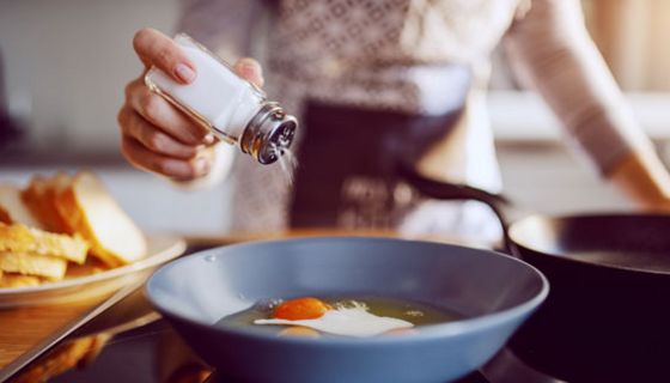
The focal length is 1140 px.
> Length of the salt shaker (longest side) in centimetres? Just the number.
10.4
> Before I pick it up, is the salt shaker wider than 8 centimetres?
no
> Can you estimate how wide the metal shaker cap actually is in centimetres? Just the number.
3.6
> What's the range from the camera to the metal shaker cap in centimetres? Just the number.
72.6
